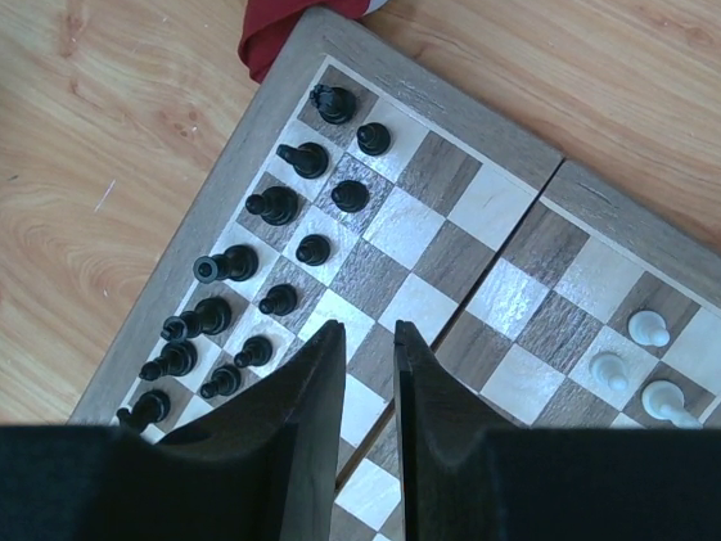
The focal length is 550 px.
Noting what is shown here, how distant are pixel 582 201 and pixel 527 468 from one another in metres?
0.24

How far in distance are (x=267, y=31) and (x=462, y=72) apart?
0.10 metres

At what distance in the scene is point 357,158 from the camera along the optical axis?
0.883ft

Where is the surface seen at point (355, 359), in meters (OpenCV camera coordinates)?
(-0.002, 0.045, 0.280)

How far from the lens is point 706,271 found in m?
0.24

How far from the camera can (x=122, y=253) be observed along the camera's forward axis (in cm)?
33.6

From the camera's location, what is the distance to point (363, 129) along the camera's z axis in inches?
10.14

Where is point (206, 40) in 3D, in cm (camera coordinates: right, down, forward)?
(-8.5, -12.8, 31.0)

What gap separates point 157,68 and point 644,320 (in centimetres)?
29.0

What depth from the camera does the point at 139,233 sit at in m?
0.33

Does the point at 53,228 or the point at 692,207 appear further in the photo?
the point at 53,228

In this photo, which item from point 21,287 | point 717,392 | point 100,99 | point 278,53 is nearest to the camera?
point 717,392

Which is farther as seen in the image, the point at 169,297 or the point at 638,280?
the point at 169,297

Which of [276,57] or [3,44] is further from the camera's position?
[3,44]

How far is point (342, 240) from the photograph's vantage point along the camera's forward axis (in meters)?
0.28

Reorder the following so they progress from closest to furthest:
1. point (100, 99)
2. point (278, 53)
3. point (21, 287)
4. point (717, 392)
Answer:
1. point (717, 392)
2. point (278, 53)
3. point (100, 99)
4. point (21, 287)

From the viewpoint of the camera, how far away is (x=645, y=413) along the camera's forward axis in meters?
0.25

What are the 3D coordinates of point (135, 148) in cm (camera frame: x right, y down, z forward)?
(-13.0, -7.1, 32.7)

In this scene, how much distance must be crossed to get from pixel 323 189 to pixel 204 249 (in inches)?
2.84

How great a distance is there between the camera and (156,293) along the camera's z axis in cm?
30.4

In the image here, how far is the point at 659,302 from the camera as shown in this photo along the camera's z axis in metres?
0.24

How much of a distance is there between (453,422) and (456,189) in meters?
0.19

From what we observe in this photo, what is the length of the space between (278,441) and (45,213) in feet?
1.09
